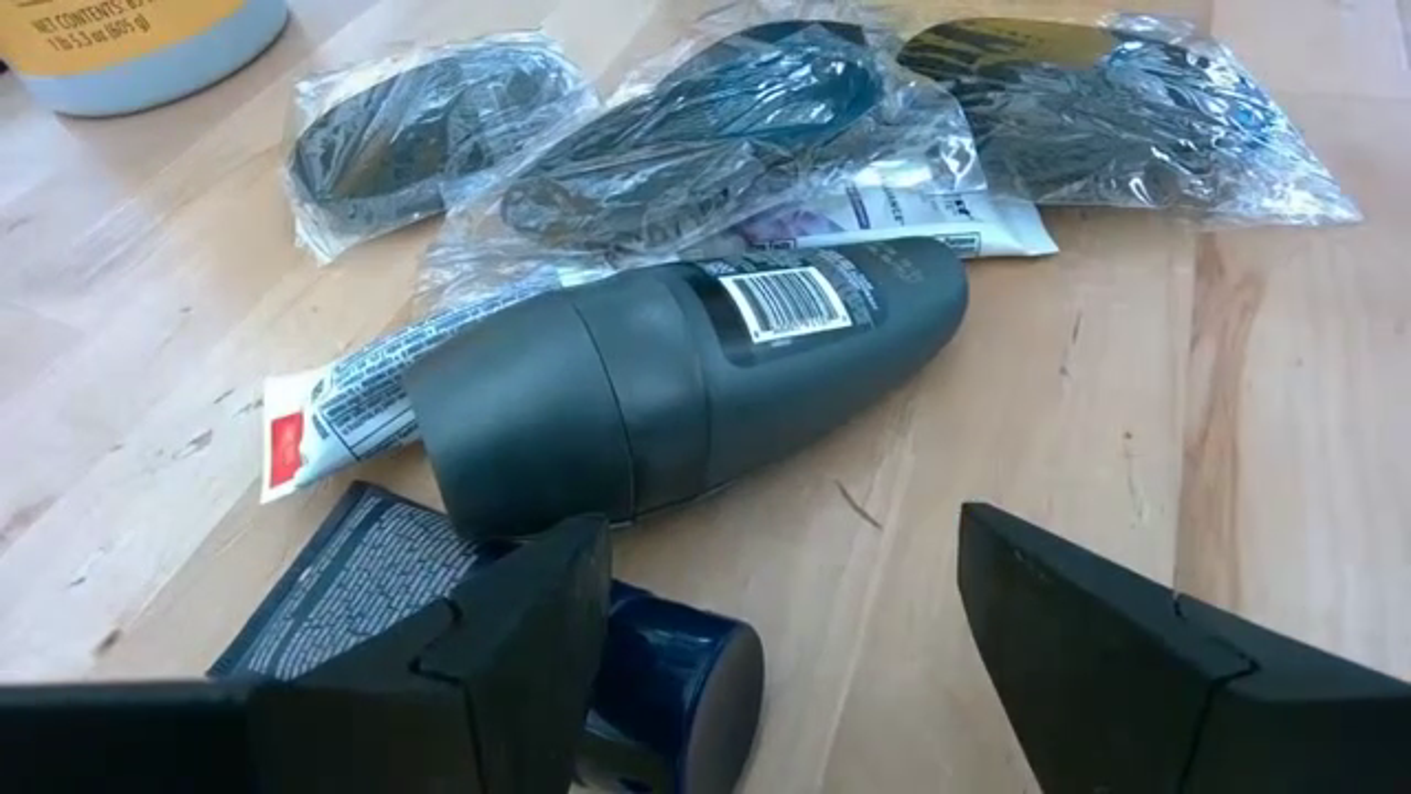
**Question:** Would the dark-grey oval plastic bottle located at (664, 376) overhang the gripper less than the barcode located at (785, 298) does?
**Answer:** no

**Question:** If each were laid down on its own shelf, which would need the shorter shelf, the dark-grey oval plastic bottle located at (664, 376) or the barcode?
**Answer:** the barcode

